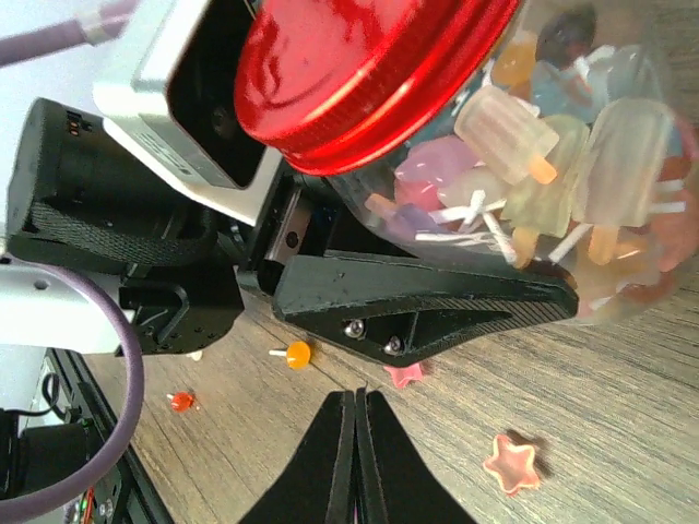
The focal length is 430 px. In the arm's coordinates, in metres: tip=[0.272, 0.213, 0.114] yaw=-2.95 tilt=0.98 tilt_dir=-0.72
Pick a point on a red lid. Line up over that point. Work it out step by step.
Red lid: pixel (341, 79)
Where the gripper would land: (527, 401)
Gap right in the image ≈ 0.031 m (measured in the arm's xy plane; from this camera angle, the point appears left of the landing spot)
Gap up in the image ≈ 0.051 m
Image right, in the arm's axes = (cos(yaw), sin(yaw)) = (cos(-2.95), sin(-2.95)) = (-0.982, -0.190)
Image up, in the arm's axes = (-sin(yaw), cos(yaw)) = (0.190, -0.982)
Move = gap right · image right + gap up · image up = 0.031 · (-0.982, -0.190) + 0.051 · (0.190, -0.982) = (-0.021, -0.056) m
Target = tip + move = (0.272, 0.213) + (-0.021, -0.056) = (0.251, 0.157) m
Distance to move = √((-0.021)² + (-0.056)²) = 0.060 m
Lined up before moving (within 0.02 m)? 0.060 ≥ 0.02, so no
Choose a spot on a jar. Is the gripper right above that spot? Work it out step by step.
Jar: pixel (516, 133)
Where the gripper would land: (527, 401)
Gap right in the image ≈ 0.038 m (measured in the arm's xy plane; from this camera angle, the point appears left of the landing spot)
Gap up in the image ≈ 0.061 m
Image right, in the arm's axes = (cos(yaw), sin(yaw)) = (cos(-2.95), sin(-2.95)) = (-0.982, -0.190)
Image up, in the arm's axes = (-sin(yaw), cos(yaw)) = (0.190, -0.982)
Move = gap right · image right + gap up · image up = 0.038 · (-0.982, -0.190) + 0.061 · (0.190, -0.982) = (-0.026, -0.067) m
Target = tip + move = (0.272, 0.213) + (-0.026, -0.067) = (0.246, 0.146) m
Distance to move = √((-0.026)² + (-0.067)²) = 0.072 m
Lined up (within 0.02 m)? 0.072 ≥ 0.02, so no
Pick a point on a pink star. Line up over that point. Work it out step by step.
Pink star: pixel (404, 376)
Where the gripper would land: (527, 401)
Gap right in the image ≈ -0.056 m
Gap up in the image ≈ 0.011 m
Image right, in the arm's axes = (cos(yaw), sin(yaw)) = (cos(-2.95), sin(-2.95)) = (-0.982, -0.190)
Image up, in the arm's axes = (-sin(yaw), cos(yaw)) = (0.190, -0.982)
Move = gap right · image right + gap up · image up = -0.056 · (-0.982, -0.190) + 0.011 · (0.190, -0.982) = (0.057, 0.000) m
Target = tip + move = (0.272, 0.213) + (0.057, 0.000) = (0.329, 0.213) m
Distance to move = √(0.057² + 0.000²) = 0.057 m
Lined up before moving (within 0.02 m)? 0.057 ≥ 0.02, so no
